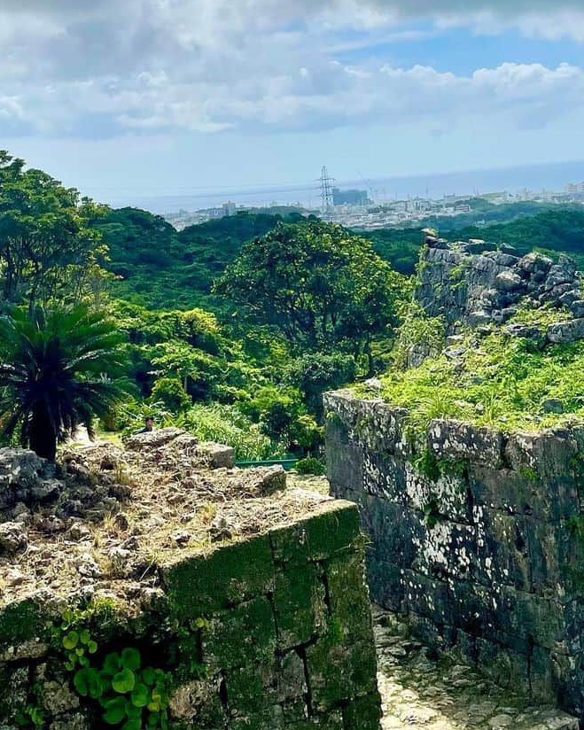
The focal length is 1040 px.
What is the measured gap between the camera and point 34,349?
1017cm

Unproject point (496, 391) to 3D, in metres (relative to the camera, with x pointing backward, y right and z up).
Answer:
(-11.22, 2.18, -0.27)

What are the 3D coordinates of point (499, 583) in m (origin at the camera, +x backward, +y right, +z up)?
(-10.67, 2.07, -2.18)

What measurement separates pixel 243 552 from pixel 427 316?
828 centimetres

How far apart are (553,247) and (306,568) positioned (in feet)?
149

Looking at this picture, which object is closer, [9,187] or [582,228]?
[9,187]

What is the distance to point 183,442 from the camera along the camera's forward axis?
10.7 metres

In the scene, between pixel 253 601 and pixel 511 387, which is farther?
pixel 511 387

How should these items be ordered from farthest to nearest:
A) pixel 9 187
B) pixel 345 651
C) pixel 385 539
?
pixel 9 187, pixel 385 539, pixel 345 651

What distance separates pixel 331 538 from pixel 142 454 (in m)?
3.09

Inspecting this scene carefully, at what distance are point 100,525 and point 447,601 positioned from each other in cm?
450

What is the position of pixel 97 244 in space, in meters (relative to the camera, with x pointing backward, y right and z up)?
(-34.85, -6.63, 4.08)

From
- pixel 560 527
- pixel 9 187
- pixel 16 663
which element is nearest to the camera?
pixel 16 663

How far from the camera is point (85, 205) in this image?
37268 millimetres

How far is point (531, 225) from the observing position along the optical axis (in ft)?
176

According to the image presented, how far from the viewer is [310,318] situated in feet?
111

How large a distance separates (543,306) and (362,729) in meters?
6.13

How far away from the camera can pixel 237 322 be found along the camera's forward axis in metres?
35.2

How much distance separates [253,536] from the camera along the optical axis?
7719mm

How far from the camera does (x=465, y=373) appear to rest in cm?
1193

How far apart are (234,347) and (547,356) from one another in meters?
21.6

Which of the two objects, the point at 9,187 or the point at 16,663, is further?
the point at 9,187

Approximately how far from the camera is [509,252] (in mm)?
14679
